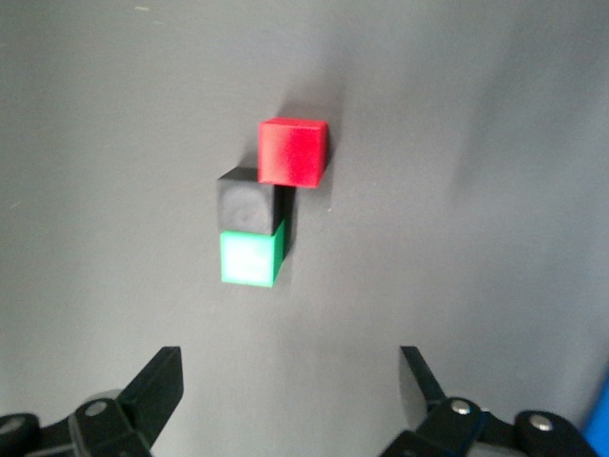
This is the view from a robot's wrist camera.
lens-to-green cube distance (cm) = 23
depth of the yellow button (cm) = not in this picture
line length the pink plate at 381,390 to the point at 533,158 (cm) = not in this picture
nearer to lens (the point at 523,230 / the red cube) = red cube
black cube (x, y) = 247,204
